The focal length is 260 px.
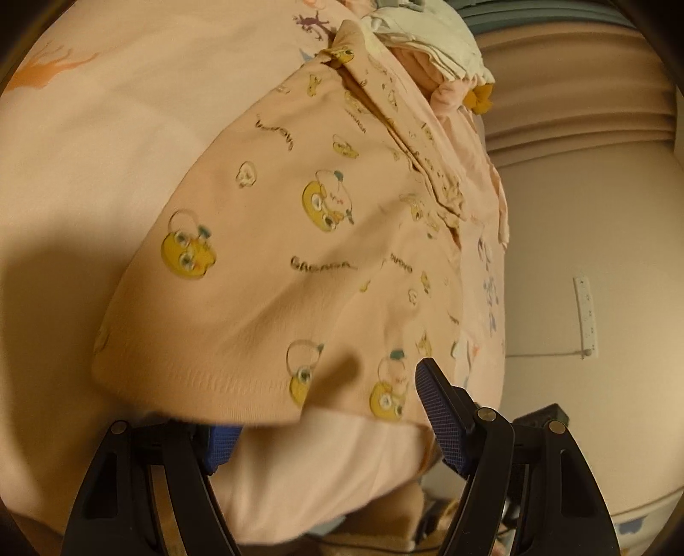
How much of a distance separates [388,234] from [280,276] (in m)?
0.104

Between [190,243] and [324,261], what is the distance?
0.071 meters

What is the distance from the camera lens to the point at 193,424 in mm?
69

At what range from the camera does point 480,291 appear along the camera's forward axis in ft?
1.686

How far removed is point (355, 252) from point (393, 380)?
0.296 feet

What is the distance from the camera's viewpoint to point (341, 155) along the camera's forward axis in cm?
16.8

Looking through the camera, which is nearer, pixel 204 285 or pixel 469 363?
pixel 204 285

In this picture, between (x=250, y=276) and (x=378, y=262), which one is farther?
(x=378, y=262)

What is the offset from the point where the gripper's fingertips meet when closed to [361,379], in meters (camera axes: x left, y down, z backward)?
(-0.011, 0.015, -0.018)

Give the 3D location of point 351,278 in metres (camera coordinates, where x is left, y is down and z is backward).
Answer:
(-0.005, -0.009, -0.149)

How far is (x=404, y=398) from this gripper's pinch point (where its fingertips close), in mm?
81

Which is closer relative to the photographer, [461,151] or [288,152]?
[288,152]

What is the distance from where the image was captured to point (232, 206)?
0.327ft

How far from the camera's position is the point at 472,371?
0.378 meters

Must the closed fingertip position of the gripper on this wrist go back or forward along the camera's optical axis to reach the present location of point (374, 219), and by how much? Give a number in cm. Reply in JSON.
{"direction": "forward", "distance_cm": 5.5}

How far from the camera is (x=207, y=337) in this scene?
0.083 metres

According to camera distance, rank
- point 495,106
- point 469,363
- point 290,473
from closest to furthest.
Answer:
1. point 290,473
2. point 469,363
3. point 495,106

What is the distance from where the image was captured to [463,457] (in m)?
0.066

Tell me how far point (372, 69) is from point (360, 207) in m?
0.255

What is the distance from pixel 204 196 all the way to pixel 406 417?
7.54 inches

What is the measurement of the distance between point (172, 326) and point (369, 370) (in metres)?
0.115

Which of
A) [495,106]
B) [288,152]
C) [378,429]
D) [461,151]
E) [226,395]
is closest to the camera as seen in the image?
[226,395]

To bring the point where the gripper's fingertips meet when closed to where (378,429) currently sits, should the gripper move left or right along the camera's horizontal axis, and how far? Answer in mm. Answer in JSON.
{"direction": "right", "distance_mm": 24}

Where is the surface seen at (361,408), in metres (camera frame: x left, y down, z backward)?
(-0.011, 0.067, -0.144)

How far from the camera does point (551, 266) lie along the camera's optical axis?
1.031 meters

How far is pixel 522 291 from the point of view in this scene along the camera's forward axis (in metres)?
1.114

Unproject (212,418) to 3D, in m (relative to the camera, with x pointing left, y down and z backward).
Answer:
(0.042, 0.040, -0.071)
